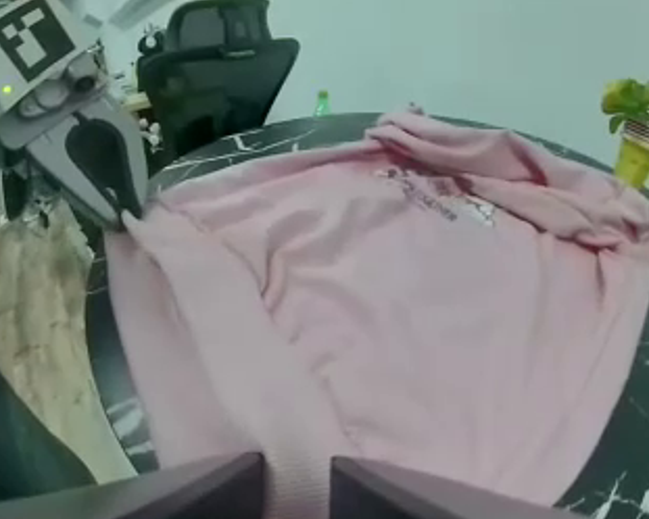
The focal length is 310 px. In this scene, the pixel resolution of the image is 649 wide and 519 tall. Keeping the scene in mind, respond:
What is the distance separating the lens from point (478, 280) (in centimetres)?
19.4

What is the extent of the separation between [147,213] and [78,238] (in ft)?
6.710

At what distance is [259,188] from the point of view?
29.1 centimetres

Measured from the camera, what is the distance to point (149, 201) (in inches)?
10.42

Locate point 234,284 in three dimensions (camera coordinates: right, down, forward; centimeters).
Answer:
(-5.0, 1.3, 17.0)

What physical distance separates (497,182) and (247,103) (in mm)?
1013

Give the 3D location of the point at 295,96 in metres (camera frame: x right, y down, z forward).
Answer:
(-0.129, -0.772, 1.430)

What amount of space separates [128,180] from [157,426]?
216 millimetres

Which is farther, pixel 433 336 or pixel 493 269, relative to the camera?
pixel 493 269

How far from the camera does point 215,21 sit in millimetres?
770

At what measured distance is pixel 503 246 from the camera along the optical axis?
228 mm

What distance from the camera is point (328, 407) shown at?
0.405 feet

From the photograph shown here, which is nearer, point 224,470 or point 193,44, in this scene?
point 224,470

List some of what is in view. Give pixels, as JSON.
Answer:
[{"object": "small potted plant", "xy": [639, 119]}]

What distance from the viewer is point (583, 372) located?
0.134 meters

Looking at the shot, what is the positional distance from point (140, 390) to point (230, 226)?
141 millimetres

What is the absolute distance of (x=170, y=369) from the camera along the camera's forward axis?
5.48 inches

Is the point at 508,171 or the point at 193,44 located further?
the point at 193,44
